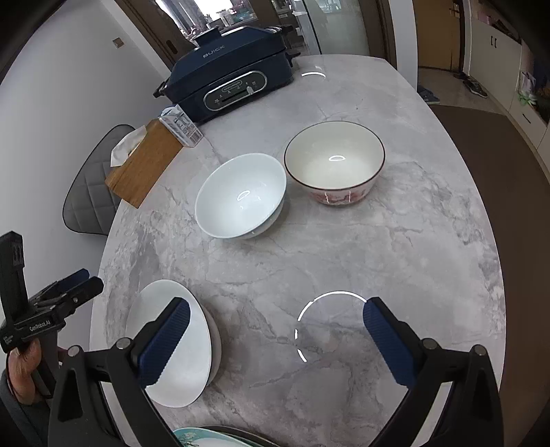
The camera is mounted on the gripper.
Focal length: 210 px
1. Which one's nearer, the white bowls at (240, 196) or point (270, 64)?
the white bowls at (240, 196)
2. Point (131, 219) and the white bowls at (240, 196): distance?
324 millimeters
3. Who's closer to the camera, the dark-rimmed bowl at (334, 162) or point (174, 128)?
the dark-rimmed bowl at (334, 162)
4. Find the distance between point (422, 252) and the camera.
193 millimeters
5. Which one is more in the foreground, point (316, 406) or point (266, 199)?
point (316, 406)
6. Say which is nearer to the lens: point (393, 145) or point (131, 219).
point (393, 145)
